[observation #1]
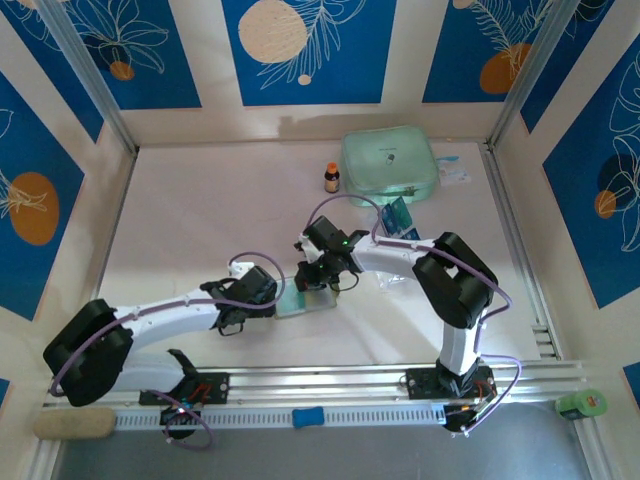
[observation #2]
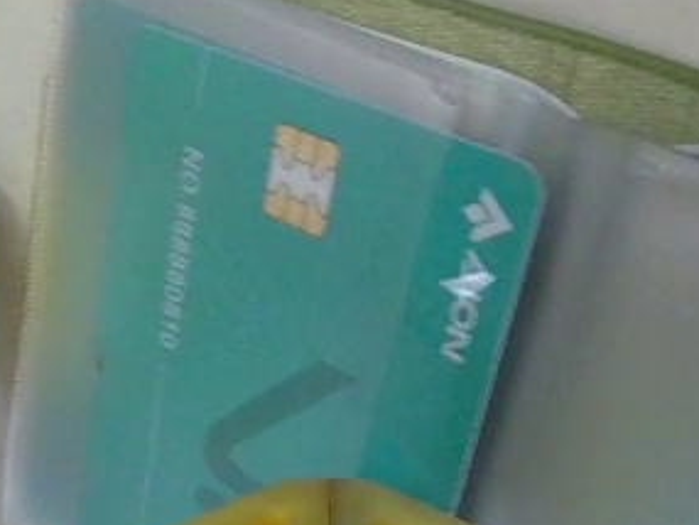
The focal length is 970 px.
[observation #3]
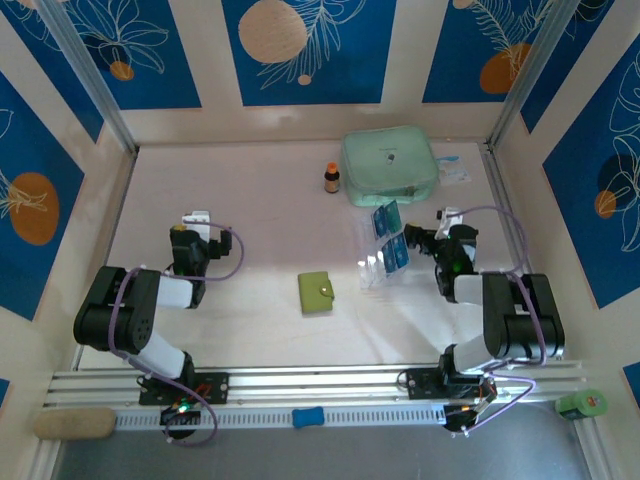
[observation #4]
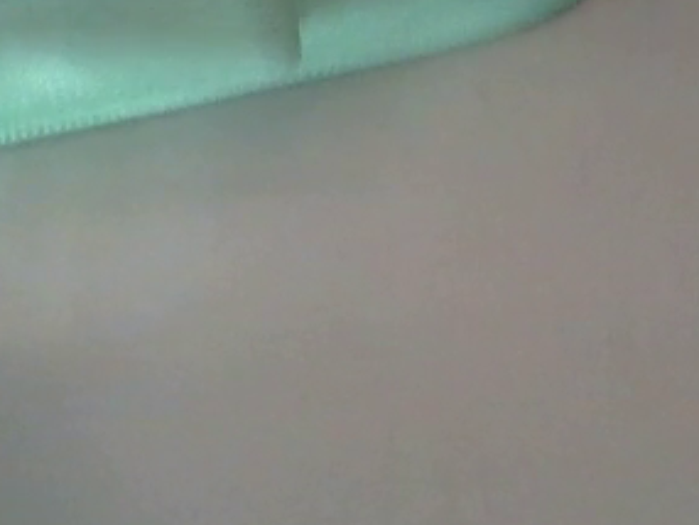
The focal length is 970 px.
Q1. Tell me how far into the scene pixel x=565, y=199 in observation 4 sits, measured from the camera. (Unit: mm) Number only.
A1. 195

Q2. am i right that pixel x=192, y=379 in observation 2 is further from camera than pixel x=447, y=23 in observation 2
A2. Yes

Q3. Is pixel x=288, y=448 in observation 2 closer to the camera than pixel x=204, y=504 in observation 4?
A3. Yes

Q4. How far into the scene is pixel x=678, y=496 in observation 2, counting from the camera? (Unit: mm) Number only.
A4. 101

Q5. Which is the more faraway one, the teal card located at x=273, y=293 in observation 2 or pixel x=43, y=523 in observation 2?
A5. pixel x=43, y=523 in observation 2

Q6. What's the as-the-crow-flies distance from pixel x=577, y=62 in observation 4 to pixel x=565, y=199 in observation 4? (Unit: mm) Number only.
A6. 38

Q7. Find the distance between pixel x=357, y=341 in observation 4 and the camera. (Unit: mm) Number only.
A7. 186

